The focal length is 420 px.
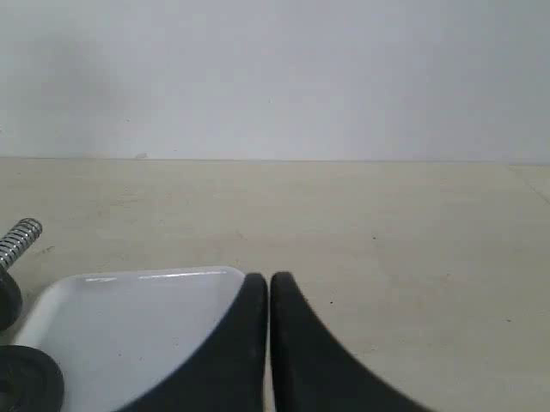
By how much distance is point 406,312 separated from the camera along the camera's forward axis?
388 millimetres

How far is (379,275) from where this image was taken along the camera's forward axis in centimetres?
43.5

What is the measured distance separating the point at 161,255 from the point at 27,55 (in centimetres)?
37.0

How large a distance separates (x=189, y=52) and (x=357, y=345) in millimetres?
441

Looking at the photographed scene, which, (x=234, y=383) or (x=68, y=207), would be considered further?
(x=68, y=207)

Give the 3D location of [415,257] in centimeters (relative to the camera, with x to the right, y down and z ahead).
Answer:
(15.4, 7.5, 46.0)

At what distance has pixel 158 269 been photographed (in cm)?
44.6

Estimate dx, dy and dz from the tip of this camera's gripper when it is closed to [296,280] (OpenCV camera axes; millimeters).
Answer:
(24, 61, 307)

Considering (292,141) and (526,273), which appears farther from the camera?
(292,141)

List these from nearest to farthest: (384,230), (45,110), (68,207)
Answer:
(384,230) < (68,207) < (45,110)

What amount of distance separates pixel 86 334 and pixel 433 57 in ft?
1.752

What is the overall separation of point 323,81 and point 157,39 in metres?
0.237

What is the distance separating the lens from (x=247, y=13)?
0.564 meters

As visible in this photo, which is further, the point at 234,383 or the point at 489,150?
the point at 489,150

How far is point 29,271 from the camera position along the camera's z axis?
443 millimetres

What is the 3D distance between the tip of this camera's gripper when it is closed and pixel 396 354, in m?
0.268

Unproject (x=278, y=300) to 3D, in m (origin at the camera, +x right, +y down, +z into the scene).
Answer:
(0.001, 0.026, 0.097)

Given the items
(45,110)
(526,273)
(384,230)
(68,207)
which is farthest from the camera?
(45,110)

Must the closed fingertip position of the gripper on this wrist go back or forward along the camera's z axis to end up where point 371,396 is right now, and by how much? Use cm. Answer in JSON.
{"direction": "back", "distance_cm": 5.8}

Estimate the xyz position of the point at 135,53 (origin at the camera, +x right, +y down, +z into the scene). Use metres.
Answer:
(-0.193, -0.188, 0.596)

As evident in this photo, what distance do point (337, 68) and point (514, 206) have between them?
11.73 inches

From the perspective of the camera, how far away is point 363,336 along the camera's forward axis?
0.363 meters

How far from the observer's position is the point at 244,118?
0.641 meters

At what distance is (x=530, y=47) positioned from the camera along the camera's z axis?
57.5cm

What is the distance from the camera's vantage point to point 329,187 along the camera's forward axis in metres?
0.604

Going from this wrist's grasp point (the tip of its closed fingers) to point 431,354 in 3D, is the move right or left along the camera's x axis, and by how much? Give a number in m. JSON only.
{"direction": "right", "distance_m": 0.129}

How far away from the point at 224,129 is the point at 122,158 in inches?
6.97
